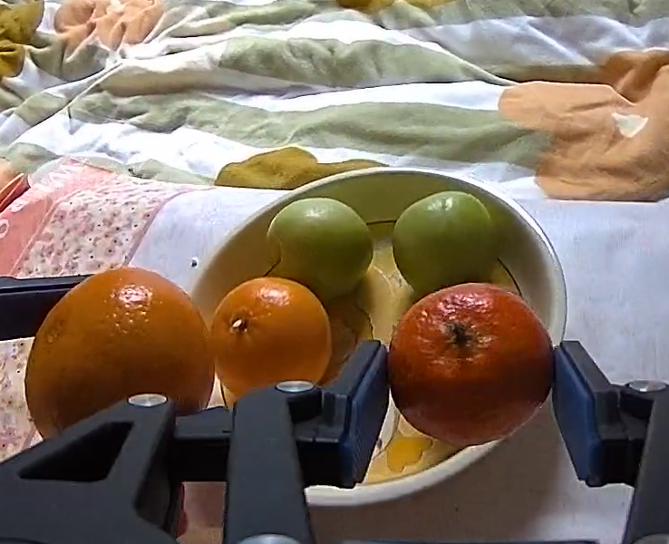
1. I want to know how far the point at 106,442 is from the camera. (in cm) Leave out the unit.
8.7
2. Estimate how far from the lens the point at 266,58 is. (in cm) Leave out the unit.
90.1
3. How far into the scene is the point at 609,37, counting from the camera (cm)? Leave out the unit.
71.7
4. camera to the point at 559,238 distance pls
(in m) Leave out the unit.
0.362
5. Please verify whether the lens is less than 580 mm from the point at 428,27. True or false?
False
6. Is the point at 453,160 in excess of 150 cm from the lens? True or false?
False
